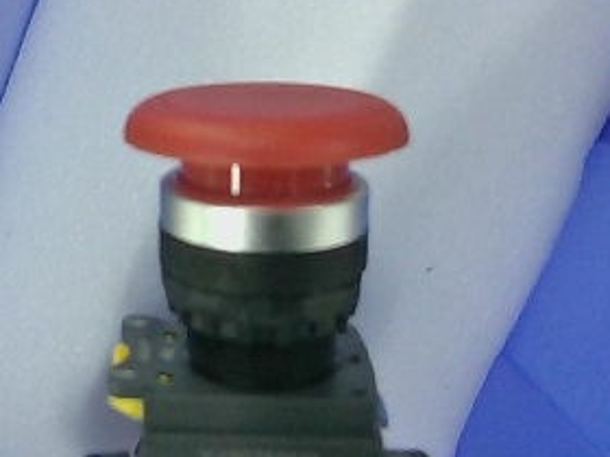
Camera-to-pixel <33, 88> range? Measure in cm. A rough figure will do.
about 29 centimeters

Camera-to-pixel <384, 390> range? Measure in cm. A rough figure will do.
about 33 centimeters

Camera-to-pixel <574, 29> range? Measure in cm. A rough figure will do.
about 31 centimeters

Camera-to-pixel <574, 392> range? Measure in cm. A rough figure will do.
about 29 centimeters

Camera-to-pixel <565, 262> range? Measure in cm. A rough figure will do.
about 32 centimeters

